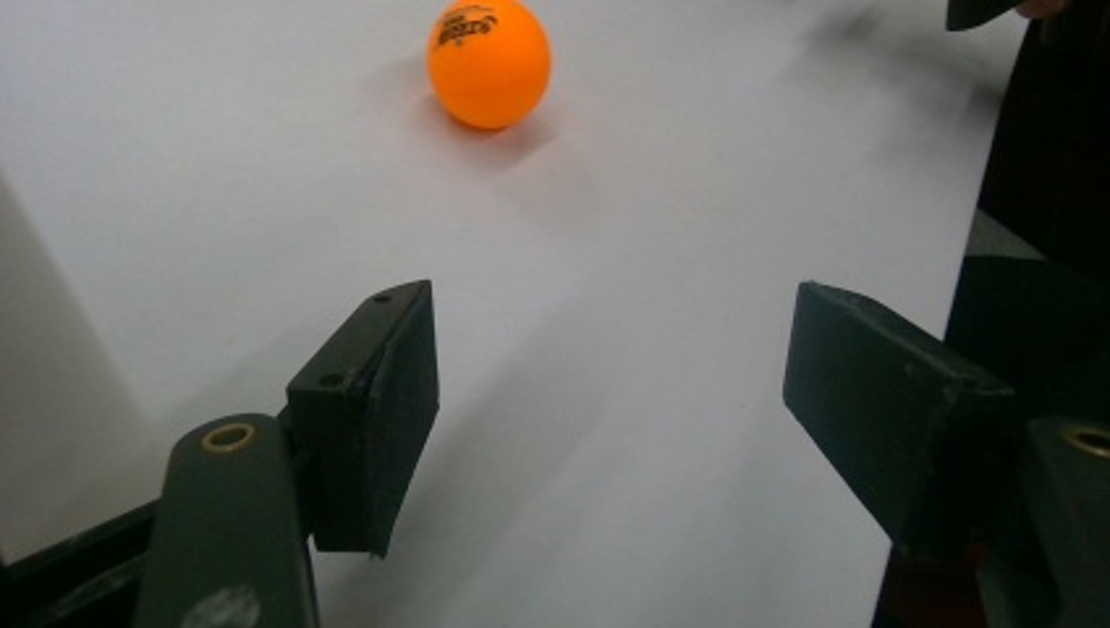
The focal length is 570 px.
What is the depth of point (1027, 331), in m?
0.260
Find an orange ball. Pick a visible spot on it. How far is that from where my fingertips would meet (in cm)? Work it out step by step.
Where the fingertips would meet: pixel (605, 324), depth: about 11.2 cm
Orange ball: pixel (488, 43), depth: about 16.4 cm
Ahead = object depth - fingertip depth = 16.4 - 11.2 = 5.2 cm
Right of the fingertips: about -2.9 cm
Down from the fingertips: about -8.1 cm
Distance = sqrt(ahead^2 + right^2 + down^2) = sqrt(5.2^2 + (-2.9)^2 + (-8.1)^2) = 10.1 cm
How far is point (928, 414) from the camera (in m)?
0.071
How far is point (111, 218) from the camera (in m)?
0.142
